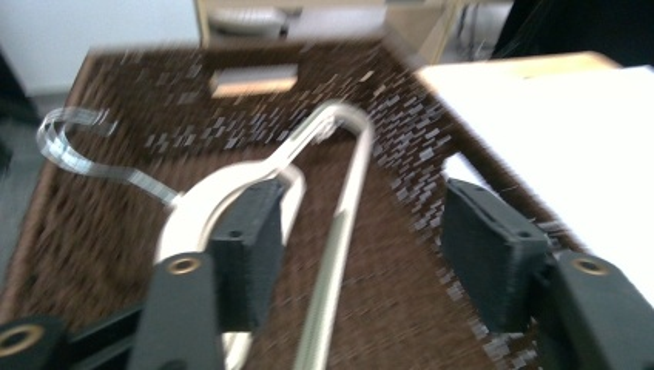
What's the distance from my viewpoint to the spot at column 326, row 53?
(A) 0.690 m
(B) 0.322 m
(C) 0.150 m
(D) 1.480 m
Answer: (B)
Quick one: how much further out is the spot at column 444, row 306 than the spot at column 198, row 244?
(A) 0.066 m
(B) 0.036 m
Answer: (A)
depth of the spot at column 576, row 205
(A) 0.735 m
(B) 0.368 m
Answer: (B)
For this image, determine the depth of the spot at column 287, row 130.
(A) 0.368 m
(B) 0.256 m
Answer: (A)
